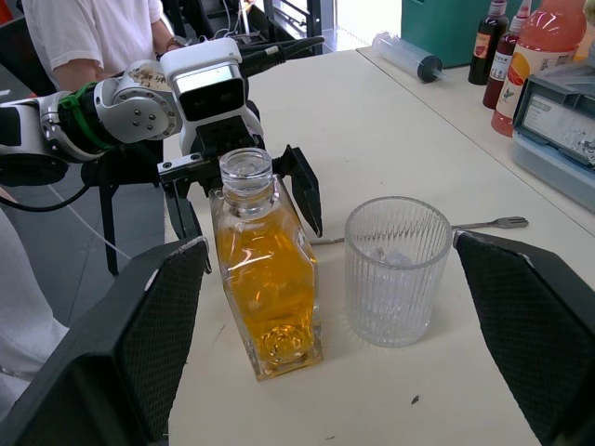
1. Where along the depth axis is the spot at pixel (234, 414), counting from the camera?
0.245 meters.
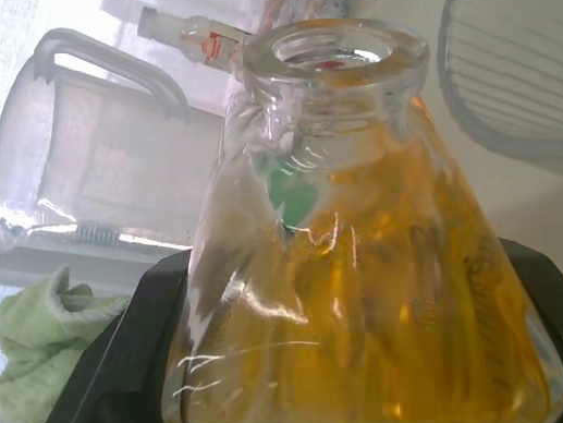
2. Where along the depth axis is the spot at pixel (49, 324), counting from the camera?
0.297 meters.
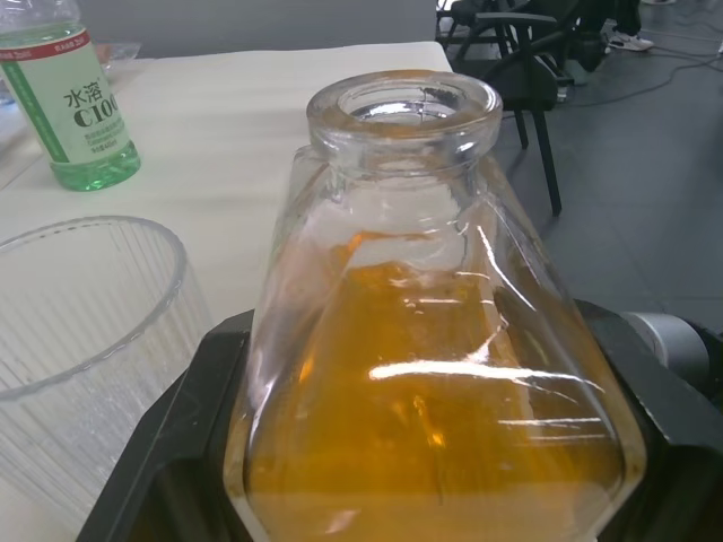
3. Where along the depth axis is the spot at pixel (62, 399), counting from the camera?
0.096 meters.
